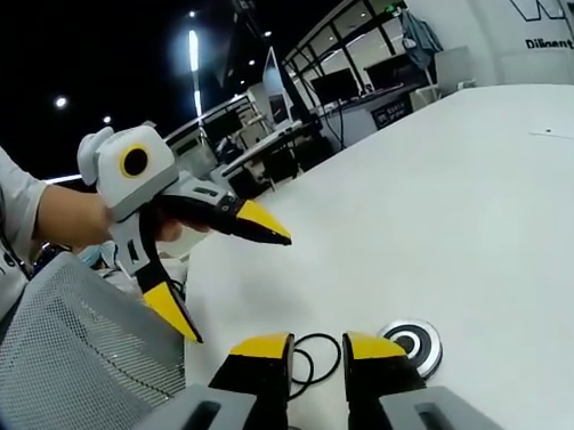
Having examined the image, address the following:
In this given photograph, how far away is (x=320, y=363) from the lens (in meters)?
0.14

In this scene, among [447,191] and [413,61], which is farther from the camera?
[413,61]

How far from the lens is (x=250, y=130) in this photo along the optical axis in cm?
404.3

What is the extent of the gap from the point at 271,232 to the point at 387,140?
45.6 centimetres

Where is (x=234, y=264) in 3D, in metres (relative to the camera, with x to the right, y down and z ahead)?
(-0.079, 0.073, 0.352)

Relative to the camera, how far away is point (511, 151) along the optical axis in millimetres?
218

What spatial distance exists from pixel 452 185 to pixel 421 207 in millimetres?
55

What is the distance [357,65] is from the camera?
3.22m

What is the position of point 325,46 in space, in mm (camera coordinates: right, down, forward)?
(605, -3001, 3488)

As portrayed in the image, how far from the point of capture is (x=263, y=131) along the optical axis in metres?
4.19

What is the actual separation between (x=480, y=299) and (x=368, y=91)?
2854 mm

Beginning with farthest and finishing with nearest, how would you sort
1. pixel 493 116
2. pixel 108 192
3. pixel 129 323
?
1. pixel 493 116
2. pixel 129 323
3. pixel 108 192

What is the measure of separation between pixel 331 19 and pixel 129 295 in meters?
4.44

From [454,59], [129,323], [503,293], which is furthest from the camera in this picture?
[454,59]

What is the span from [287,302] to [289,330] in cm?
3.6

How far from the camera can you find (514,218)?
0.14 m

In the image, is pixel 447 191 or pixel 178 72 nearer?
pixel 447 191

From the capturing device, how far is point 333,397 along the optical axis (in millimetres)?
115

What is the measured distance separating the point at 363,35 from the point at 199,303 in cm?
397.0

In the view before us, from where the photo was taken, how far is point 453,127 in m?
0.40

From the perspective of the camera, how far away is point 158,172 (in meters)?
0.19

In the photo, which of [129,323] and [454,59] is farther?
[454,59]

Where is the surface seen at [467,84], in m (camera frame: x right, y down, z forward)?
(1.443, -1.100, 1.360)
